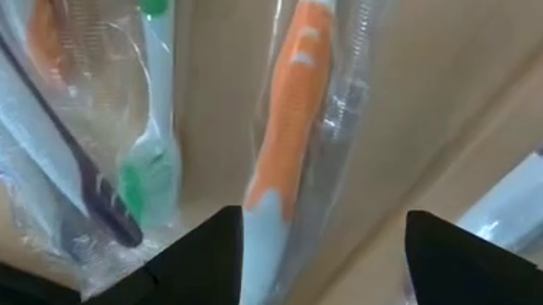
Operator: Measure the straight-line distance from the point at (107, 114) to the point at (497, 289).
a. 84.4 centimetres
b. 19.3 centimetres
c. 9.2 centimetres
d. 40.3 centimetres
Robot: c.
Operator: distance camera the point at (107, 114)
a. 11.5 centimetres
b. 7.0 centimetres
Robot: a.
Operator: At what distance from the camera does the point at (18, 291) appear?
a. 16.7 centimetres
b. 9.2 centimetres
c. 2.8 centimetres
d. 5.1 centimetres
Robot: a.
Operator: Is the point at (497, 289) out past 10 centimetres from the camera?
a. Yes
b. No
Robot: b.
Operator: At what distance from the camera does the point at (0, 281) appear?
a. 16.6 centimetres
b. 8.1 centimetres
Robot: a.
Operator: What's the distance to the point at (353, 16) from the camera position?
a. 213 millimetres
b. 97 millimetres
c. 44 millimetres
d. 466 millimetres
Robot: b.
